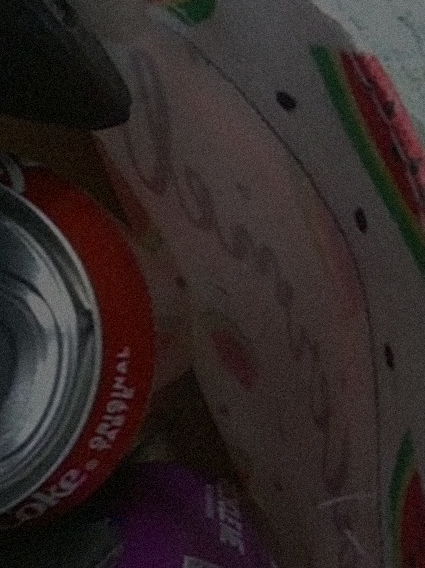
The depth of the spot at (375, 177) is 101 mm.
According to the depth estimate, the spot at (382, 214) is 103 mm from the camera.
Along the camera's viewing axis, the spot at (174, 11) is 116 mm out.
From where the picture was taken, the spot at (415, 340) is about 99 mm away.
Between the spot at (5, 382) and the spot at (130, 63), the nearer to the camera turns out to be the spot at (5, 382).
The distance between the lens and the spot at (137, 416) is 126 mm.
